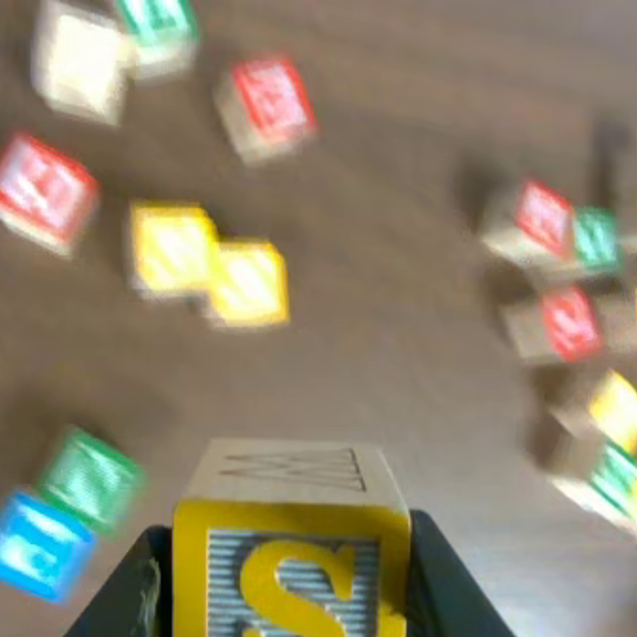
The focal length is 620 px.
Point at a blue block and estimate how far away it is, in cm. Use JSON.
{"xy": [38, 547], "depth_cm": 23.3}
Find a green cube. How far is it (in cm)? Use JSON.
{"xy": [89, 482], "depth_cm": 24.1}
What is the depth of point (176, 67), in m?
0.298
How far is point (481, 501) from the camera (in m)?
0.337
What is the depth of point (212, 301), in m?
0.267
